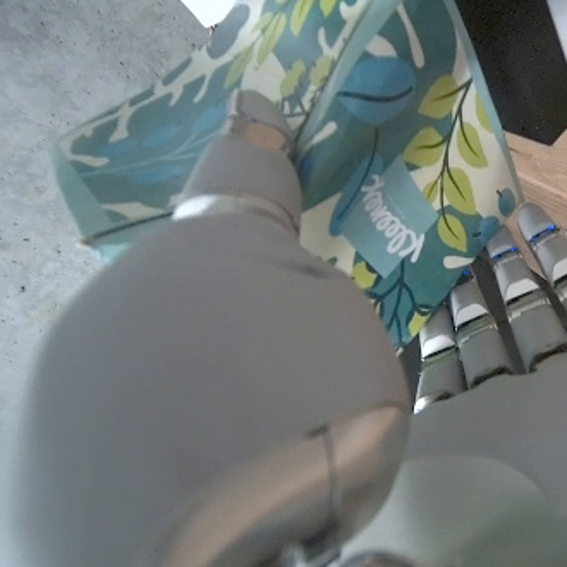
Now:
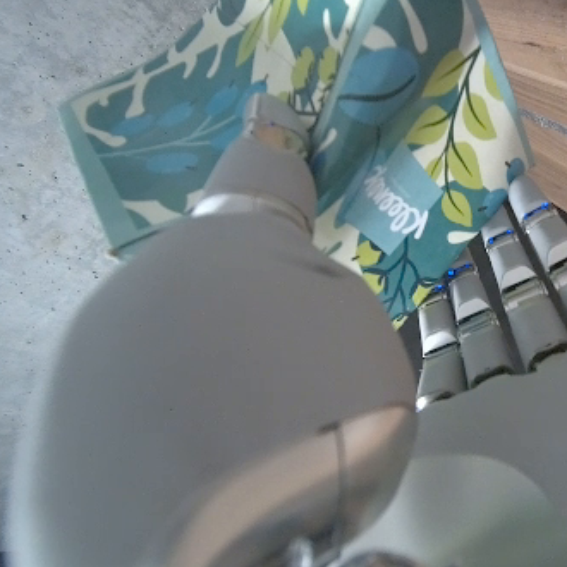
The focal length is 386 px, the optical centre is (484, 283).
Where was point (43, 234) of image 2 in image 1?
[40, 304]
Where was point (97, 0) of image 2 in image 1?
[117, 94]
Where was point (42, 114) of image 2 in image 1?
[53, 193]
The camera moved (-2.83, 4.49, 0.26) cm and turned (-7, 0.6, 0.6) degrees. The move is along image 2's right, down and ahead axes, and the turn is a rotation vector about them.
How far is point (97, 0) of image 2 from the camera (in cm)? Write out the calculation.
Match in image 1: (117, 94)
Lens distortion: small, but non-square pixels can throw off triangulation
Depth ≈ 65.1 cm
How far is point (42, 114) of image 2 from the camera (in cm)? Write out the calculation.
Match in image 1: (53, 193)
Lens distortion: small, but non-square pixels can throw off triangulation
Depth ≈ 67.9 cm
